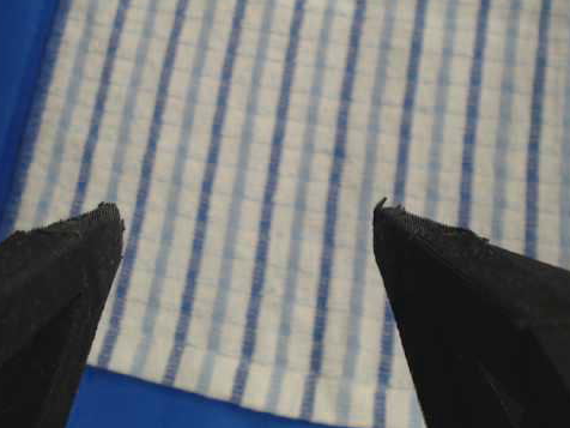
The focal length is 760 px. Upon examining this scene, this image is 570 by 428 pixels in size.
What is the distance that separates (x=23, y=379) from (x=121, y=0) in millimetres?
247

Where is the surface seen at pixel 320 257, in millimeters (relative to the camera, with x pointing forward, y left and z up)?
(308, -14, -17)

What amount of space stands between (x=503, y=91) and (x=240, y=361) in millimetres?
157

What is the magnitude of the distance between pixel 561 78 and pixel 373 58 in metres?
0.079

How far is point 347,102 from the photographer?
12.84 inches

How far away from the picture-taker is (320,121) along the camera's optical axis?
12.75 inches

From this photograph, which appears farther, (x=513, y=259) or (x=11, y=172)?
(x=11, y=172)

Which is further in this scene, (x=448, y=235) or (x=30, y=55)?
(x=30, y=55)

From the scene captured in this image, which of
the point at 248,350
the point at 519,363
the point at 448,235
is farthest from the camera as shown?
the point at 248,350

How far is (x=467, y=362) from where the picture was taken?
0.437ft

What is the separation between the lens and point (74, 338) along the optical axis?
5.44 inches

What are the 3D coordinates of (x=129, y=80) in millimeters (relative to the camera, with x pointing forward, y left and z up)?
(329, 68, 58)

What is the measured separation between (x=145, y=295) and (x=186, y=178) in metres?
0.052

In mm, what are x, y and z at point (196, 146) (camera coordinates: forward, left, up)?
(321, 37, 28)

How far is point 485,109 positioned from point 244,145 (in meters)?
0.102

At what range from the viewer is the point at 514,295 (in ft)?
0.349

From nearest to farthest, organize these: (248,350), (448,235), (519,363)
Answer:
(519,363) < (448,235) < (248,350)

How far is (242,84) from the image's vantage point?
0.329m

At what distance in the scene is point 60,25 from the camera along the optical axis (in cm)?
33.8

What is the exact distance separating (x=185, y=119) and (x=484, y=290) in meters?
0.233

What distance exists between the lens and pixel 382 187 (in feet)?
1.036

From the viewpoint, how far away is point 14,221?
31.3cm

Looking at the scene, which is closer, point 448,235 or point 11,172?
point 448,235
